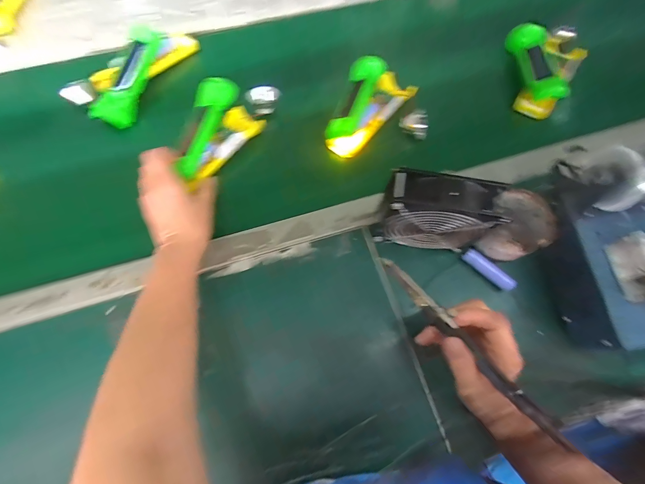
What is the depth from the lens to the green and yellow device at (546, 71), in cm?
47.9
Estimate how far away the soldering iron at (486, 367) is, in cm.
28.6
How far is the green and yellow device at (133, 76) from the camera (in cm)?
48.3
